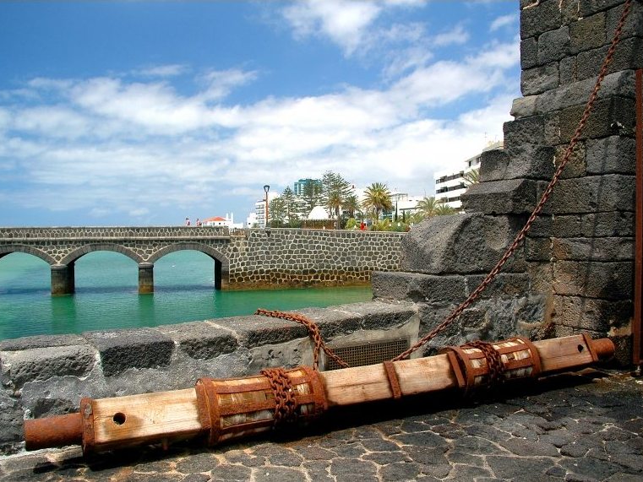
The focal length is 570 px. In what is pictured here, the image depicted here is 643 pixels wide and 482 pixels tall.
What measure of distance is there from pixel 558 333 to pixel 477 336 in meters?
0.83

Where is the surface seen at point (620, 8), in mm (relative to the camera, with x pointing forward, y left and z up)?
(4134, -2169, 1690)

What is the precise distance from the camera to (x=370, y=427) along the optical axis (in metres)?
3.06

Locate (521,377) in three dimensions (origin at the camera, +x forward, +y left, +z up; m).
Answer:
(3.54, -1.24, -0.85)

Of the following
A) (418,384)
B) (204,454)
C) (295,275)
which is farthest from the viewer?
(295,275)

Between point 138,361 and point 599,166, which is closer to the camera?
point 138,361

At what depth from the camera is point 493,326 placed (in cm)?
428

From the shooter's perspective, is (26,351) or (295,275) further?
(295,275)

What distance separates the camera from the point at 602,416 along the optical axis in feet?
10.7

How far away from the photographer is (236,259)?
28256mm

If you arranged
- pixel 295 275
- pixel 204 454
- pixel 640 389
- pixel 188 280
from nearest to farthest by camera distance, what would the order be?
pixel 204 454 → pixel 640 389 → pixel 295 275 → pixel 188 280

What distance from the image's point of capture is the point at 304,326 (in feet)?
11.3

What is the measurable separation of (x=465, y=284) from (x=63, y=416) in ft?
8.87

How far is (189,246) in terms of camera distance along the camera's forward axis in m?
28.0

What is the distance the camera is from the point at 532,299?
446 centimetres

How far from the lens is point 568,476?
2.48 m

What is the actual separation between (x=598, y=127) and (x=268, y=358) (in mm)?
2943

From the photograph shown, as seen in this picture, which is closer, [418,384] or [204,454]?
[204,454]

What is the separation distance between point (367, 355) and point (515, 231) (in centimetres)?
159

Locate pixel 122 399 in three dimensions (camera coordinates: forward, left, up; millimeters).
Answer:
(2535, 885, -708)

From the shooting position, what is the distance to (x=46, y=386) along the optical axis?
2731mm

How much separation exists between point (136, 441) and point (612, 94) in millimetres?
3870

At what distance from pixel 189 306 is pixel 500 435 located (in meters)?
21.3
